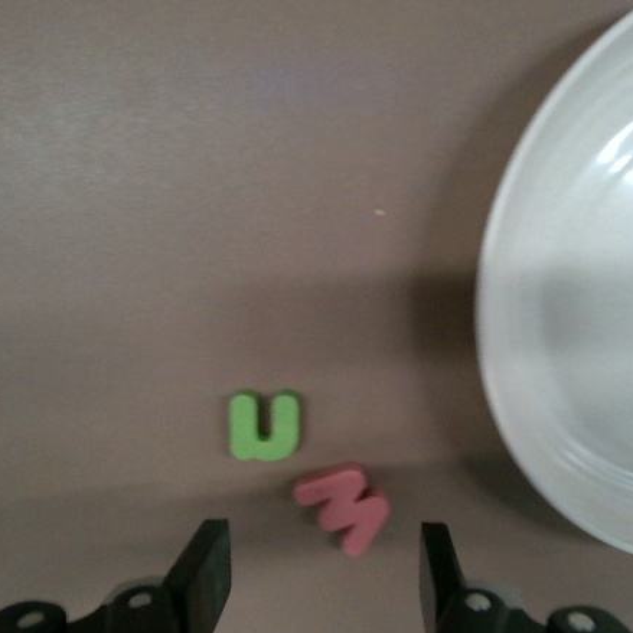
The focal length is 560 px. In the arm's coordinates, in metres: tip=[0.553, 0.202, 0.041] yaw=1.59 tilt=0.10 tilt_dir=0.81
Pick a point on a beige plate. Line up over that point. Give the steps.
Beige plate: at (593, 217)
Spot straight below the gripper: (325, 494)
Offset right in the image ≈ 0.094 m
Offset up in the image ≈ 0.096 m
Image right, in the arm's axes = (cos(yaw), sin(yaw)) = (cos(1.59), sin(1.59)) = (-0.019, 1.000)
Image up, in the arm's axes = (-sin(yaw), cos(yaw)) = (-1.000, -0.019)
Move = offset right × image right + offset up × image up = 0.094 × (-0.019, 1.000) + 0.096 × (-1.000, -0.019) = (-0.098, 0.092) m
New position = tip + move = (0.553, 0.202) + (-0.098, 0.092) = (0.455, 0.294) m
Length of the move = √((-0.098)² + 0.092²) = 0.134 m
Lined up before moving (within 0.02 m)? 0.134 ≥ 0.02, so no
